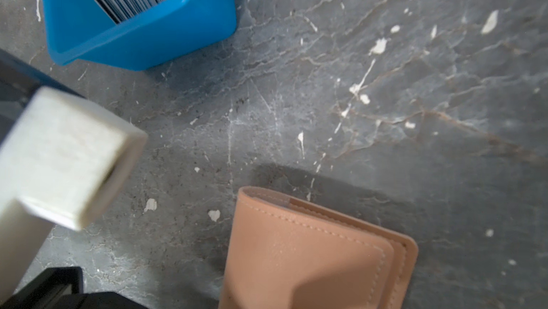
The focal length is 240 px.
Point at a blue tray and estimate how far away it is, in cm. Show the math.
Location: (145, 44)
Edges: (45, 22), (235, 22)
Size in the image = 235 - 45 = 190 px
True size ≈ 9.4 cm
Distance = focal length × true size / size in the image = 240 × 9.4 / 190 = 11.9 cm
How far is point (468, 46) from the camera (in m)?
0.089
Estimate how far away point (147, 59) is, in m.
0.134
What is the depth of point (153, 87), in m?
0.150
